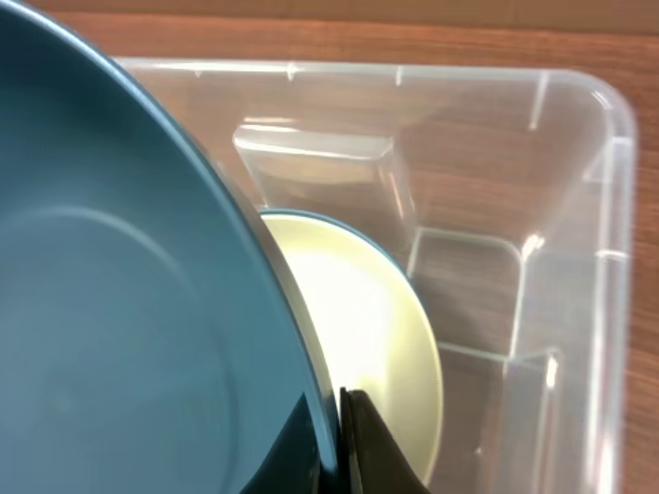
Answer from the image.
pixel <552, 468> depth (from camera) (centimeters)	15.2
pixel <162, 76> z distance from camera (centimeters)	22.9
pixel <342, 147> depth from viewpoint (centimeters)	22.8
pixel <468, 214>-pixel <452, 153> closer to camera	pixel <452, 153>
pixel <434, 474> camera distance (centimeters)	24.4
